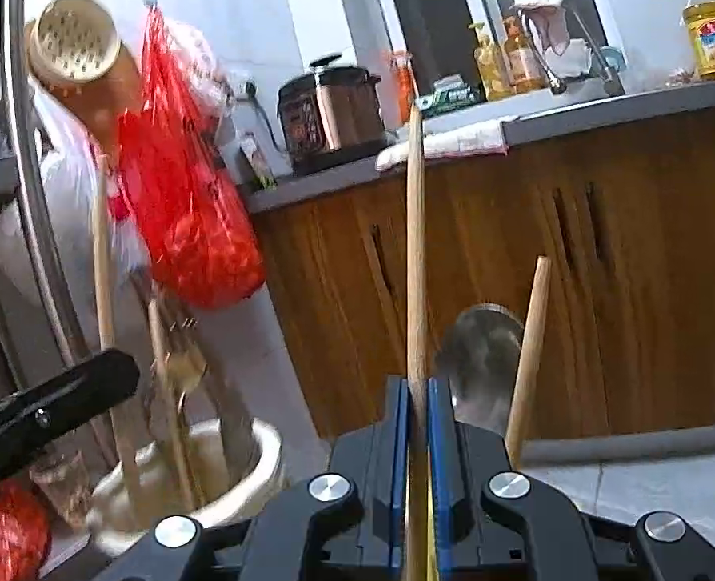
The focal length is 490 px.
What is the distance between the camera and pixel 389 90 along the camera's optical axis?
5.180ft

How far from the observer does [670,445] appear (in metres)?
0.893

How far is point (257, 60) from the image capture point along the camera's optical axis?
1.336 metres

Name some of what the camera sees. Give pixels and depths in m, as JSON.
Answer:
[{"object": "metal spoon", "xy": [484, 356], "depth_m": 0.154}, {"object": "metal rack", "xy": [20, 84], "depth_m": 0.439}, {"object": "fork", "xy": [184, 365], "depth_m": 0.202}]

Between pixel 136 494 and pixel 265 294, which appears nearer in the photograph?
pixel 136 494

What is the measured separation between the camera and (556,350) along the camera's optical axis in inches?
37.56

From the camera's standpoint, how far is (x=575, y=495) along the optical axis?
3.079 feet

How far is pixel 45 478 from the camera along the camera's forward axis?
1.476 feet

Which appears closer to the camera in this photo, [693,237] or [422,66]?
[693,237]

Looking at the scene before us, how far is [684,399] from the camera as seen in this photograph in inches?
33.25

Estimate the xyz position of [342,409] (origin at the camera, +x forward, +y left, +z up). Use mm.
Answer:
(1294, 43, -317)

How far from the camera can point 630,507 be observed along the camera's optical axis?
2.724ft

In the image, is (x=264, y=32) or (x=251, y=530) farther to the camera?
(x=264, y=32)

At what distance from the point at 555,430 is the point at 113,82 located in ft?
4.060

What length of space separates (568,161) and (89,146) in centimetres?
86.7

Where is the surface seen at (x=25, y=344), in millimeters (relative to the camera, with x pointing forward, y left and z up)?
(713, 580, -97)

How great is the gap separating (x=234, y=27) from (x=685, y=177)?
4.036ft

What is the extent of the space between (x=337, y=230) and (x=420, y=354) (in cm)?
100.3
